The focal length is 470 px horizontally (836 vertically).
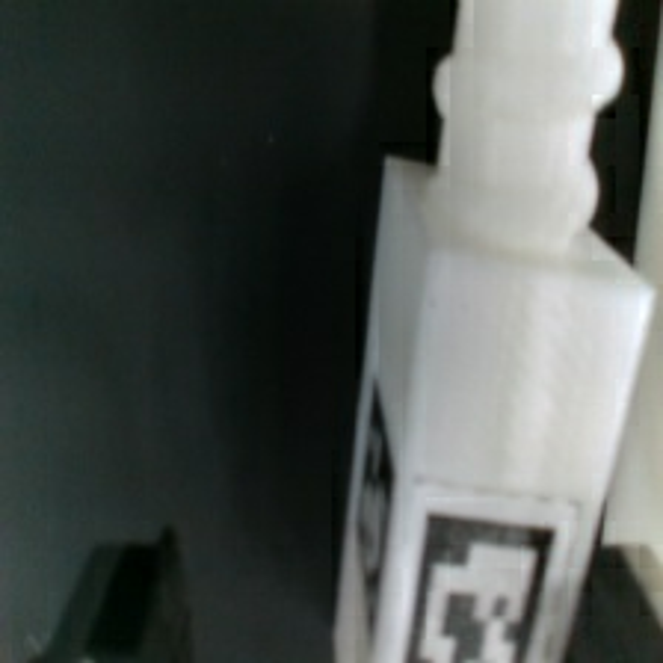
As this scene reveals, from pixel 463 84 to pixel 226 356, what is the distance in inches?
2.04

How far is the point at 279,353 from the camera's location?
91 millimetres

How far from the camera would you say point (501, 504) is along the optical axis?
0.074 metres

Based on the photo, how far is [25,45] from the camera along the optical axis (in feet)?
0.246

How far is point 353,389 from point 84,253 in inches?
2.03

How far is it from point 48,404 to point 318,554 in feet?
0.184

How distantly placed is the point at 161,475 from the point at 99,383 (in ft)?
0.051

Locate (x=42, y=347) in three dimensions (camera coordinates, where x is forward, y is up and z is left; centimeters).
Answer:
(8.7, -0.2, 5.4)

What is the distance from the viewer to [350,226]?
0.087 metres

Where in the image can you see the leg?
[489, 356]

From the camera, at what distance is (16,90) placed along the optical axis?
0.250 feet

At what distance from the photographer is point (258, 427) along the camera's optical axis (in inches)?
3.72

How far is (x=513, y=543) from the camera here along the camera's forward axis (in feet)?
0.250

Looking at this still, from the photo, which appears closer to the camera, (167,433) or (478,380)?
(478,380)

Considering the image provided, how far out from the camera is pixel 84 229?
8.2cm

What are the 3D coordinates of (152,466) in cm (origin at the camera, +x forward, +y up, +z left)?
(9.4, -1.6, 3.7)
